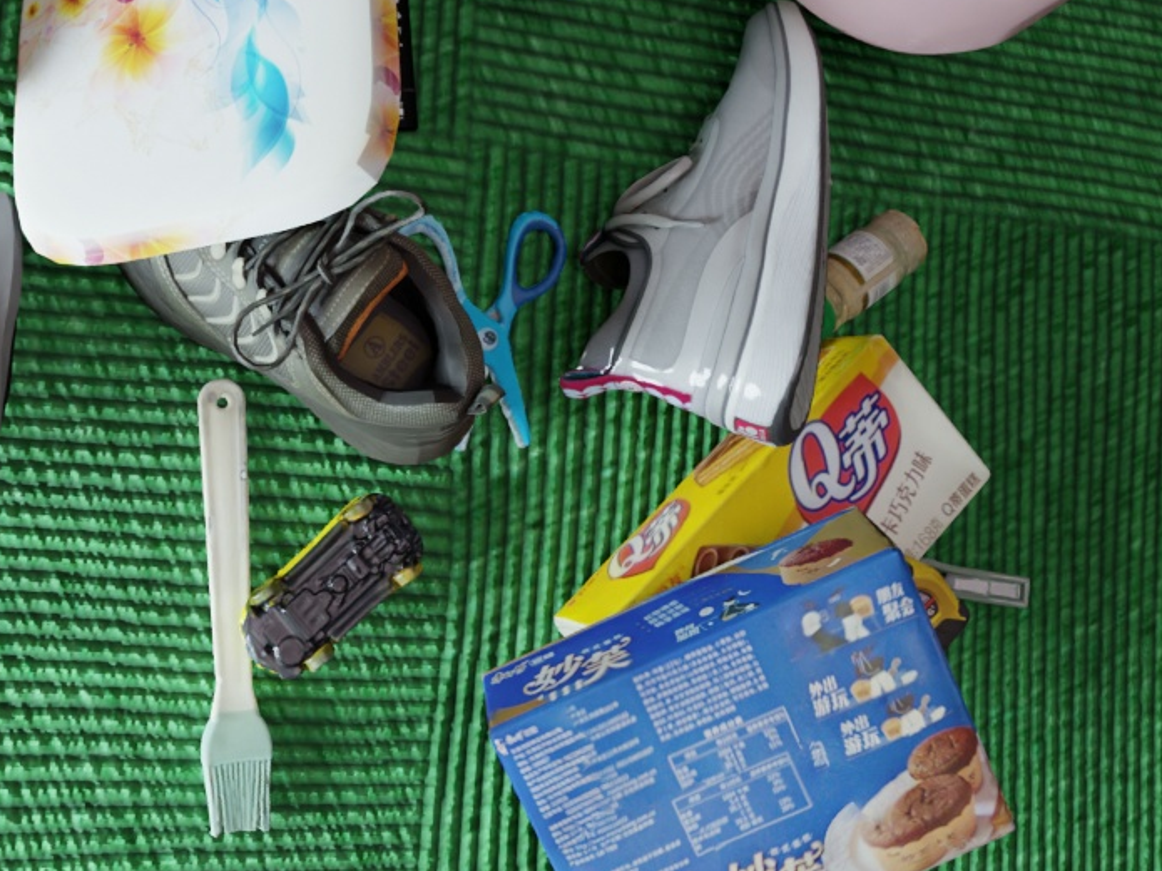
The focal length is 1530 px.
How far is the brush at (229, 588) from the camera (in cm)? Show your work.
Edge pixels: (229, 380), (232, 834)
Actual size across the line of sight ≈ 21.9 cm
Size in pixels = sqrt((232 - 229)^2 + (834 - 380)^2) = 454 px
Distance = focal length * actual size / size in pixels = 1530 * 21.9 / 454 = 73.8 cm
